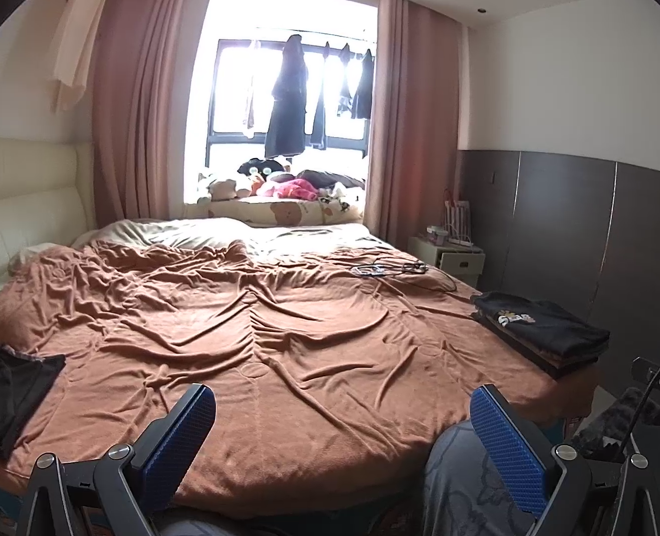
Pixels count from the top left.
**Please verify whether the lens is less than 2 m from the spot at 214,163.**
no

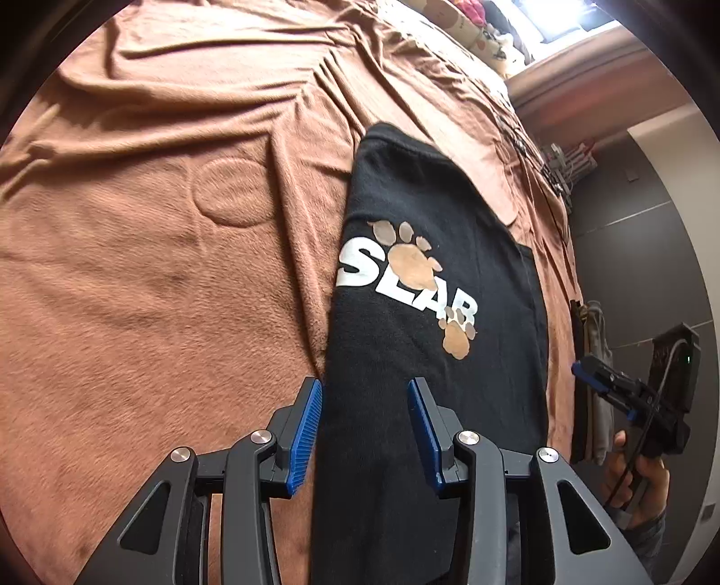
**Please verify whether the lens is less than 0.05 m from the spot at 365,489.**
no

